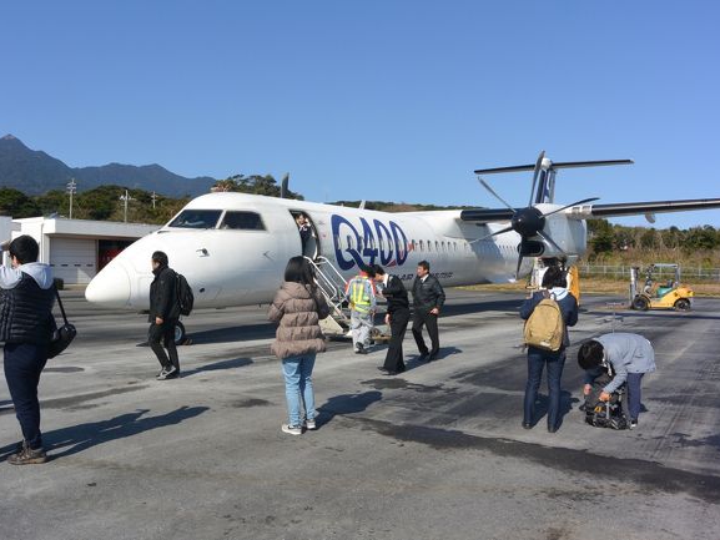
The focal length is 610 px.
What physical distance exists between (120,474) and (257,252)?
26.3 feet

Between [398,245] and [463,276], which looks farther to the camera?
[463,276]

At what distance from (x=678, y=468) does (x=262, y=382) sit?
5.01 meters

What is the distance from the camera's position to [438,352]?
1123 cm

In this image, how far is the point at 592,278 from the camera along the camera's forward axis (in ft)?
173

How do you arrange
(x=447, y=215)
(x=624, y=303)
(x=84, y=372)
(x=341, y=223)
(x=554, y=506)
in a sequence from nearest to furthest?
(x=554, y=506) → (x=84, y=372) → (x=341, y=223) → (x=447, y=215) → (x=624, y=303)

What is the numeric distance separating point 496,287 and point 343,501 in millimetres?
48932

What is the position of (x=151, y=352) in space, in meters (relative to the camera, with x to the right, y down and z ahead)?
(-3.70, 1.46, 10.75)

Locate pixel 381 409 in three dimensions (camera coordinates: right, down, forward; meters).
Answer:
(0.24, 1.58, 6.94)

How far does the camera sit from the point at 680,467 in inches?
204

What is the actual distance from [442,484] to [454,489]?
0.12 metres

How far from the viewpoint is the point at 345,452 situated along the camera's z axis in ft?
17.5

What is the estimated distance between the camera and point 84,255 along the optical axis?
144 feet

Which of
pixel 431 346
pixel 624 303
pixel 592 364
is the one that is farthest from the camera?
pixel 624 303

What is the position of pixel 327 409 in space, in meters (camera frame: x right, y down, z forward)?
(-0.37, 1.57, 6.86)

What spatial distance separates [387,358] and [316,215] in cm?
626

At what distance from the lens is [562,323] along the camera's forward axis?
6.07 metres

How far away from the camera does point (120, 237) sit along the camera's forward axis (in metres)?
44.1

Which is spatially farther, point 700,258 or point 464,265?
point 700,258

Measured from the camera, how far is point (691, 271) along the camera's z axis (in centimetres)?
4972

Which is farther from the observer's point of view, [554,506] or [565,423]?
[565,423]

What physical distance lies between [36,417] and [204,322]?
12.3m

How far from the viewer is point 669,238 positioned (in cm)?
6797
